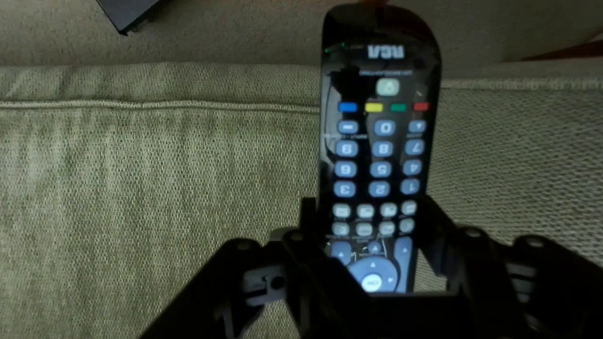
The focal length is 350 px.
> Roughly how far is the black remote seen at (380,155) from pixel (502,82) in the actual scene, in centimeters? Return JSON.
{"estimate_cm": 16.9}
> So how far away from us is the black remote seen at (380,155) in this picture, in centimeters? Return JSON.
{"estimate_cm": 13.7}
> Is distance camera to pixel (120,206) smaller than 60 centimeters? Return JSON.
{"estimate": true}
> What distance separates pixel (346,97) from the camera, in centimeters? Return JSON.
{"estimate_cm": 12.9}
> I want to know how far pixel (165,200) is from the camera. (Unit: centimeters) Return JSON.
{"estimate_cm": 31.2}
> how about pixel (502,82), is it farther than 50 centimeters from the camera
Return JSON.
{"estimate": false}
